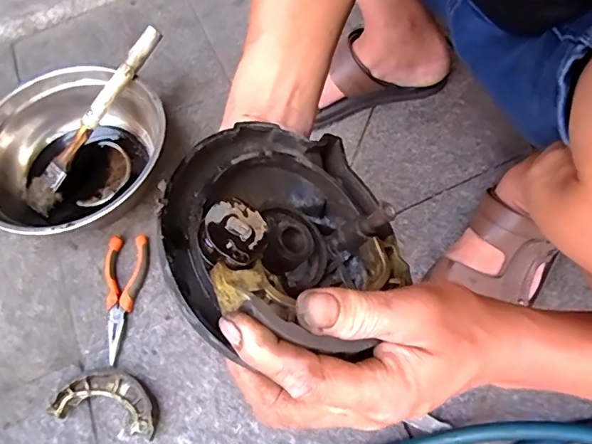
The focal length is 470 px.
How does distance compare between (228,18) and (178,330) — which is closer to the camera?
(178,330)

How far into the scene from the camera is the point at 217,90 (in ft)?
2.33

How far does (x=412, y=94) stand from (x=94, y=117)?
0.42 meters

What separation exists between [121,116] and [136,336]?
1.001 ft

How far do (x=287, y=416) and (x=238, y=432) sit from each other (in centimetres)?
30.0

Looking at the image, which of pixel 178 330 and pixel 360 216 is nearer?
pixel 360 216

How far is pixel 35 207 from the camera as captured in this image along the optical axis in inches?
23.89

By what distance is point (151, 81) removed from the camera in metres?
0.72

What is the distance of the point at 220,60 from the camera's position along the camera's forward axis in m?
0.73

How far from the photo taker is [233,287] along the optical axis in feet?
0.69

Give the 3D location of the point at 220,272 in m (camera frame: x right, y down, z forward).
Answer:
(-0.035, 0.024, 0.216)

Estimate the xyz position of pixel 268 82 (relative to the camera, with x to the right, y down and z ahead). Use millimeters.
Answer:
(-19, -96, 321)

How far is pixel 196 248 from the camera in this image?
240mm

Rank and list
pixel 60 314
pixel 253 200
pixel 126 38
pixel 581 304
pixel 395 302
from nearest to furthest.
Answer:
pixel 395 302
pixel 253 200
pixel 581 304
pixel 60 314
pixel 126 38

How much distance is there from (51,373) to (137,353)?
0.327 ft

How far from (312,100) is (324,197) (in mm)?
75

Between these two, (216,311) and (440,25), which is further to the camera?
(440,25)

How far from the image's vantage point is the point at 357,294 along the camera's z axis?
22.0 centimetres

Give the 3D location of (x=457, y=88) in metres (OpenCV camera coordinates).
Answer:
(0.220, -0.181, 0.634)

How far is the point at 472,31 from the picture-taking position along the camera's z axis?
41.2cm

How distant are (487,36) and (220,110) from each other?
16.00 inches

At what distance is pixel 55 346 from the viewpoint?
54.5 cm

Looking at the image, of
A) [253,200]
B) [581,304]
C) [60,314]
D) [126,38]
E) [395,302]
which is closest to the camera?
[395,302]
